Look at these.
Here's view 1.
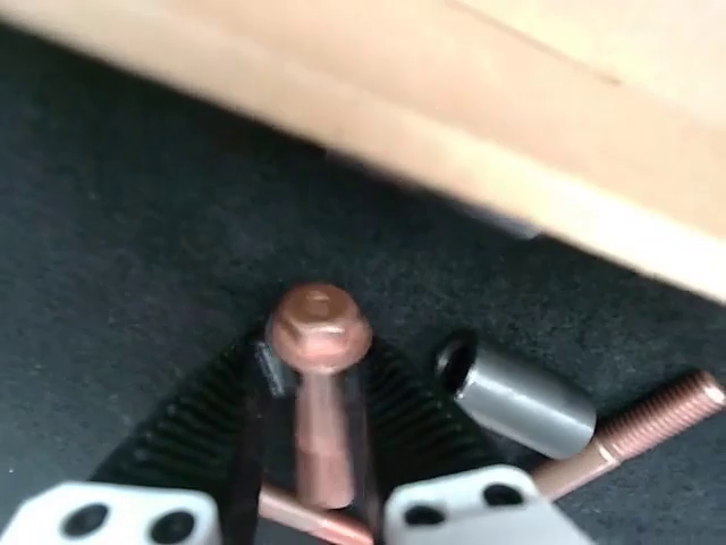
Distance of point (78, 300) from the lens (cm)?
13.1 centimeters

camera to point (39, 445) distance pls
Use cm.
18.6 centimeters

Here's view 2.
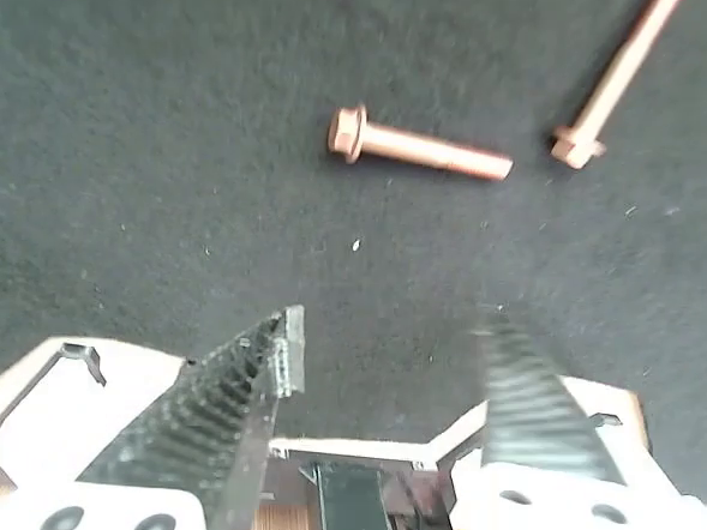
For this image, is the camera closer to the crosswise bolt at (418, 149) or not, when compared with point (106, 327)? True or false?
true

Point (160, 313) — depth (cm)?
23.9 centimeters

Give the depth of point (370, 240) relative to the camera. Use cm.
22.7 centimeters

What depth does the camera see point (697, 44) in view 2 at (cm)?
19.6 centimeters

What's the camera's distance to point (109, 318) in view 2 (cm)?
23.9 centimeters

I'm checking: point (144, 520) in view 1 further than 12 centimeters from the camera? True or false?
false

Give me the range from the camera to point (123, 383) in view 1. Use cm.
15.0 centimeters

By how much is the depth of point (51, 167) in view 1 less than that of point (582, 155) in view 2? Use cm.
10.3 centimeters

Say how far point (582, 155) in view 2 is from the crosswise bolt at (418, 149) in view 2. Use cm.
6.3 centimeters

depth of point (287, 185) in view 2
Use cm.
21.4 centimeters

